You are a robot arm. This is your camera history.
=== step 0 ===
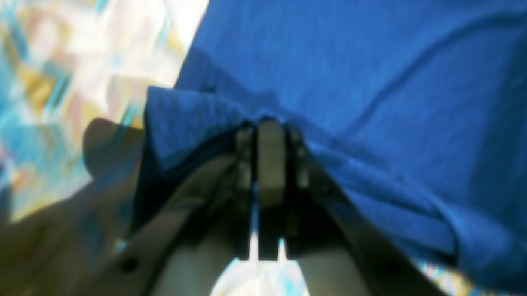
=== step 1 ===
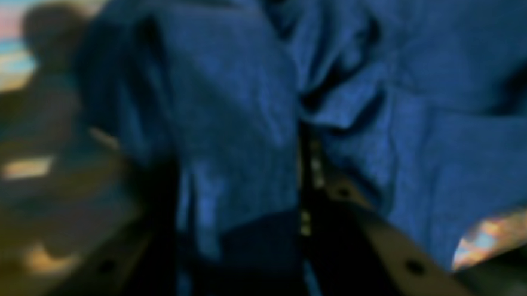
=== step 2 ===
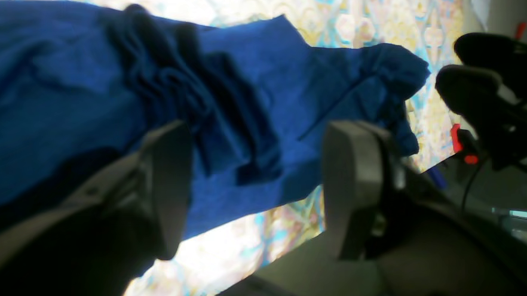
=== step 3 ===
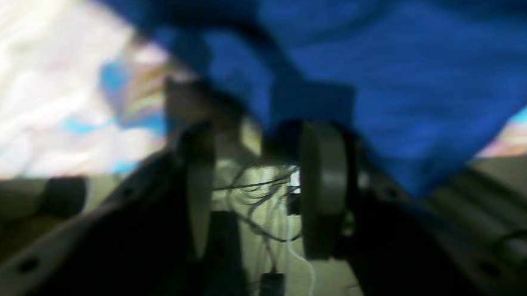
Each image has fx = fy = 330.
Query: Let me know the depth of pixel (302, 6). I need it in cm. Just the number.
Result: 15.3
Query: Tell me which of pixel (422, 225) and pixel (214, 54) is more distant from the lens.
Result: pixel (214, 54)
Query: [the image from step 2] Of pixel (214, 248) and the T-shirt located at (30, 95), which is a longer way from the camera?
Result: pixel (214, 248)
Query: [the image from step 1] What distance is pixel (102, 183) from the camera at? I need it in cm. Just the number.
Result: 9.8
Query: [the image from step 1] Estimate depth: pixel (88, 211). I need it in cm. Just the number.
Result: 10.0
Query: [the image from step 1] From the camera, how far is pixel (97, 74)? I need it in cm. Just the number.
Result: 8.1
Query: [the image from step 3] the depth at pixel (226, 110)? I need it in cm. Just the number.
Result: 16.5
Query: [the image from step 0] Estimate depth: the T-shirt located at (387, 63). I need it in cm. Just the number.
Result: 27.3
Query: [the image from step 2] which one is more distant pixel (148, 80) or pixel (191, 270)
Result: pixel (191, 270)
